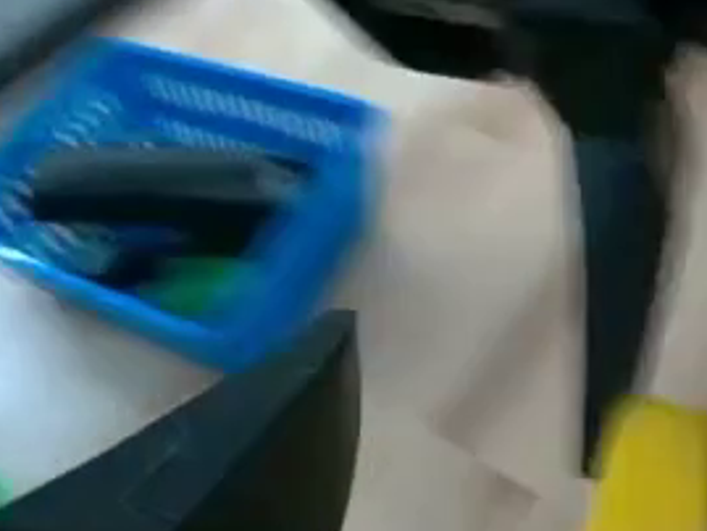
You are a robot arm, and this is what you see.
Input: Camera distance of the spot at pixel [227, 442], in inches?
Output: Maybe 2.9 inches.
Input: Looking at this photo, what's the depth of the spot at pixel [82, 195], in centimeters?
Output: It's roughly 33.9 centimeters from the lens.
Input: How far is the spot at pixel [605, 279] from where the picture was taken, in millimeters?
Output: I'd say 154 millimeters.
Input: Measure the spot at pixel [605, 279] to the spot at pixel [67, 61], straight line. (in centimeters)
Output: Around 41.6 centimeters.
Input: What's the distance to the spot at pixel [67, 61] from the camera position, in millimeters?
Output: Approximately 497 millimeters.
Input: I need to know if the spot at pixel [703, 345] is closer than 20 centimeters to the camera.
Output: no
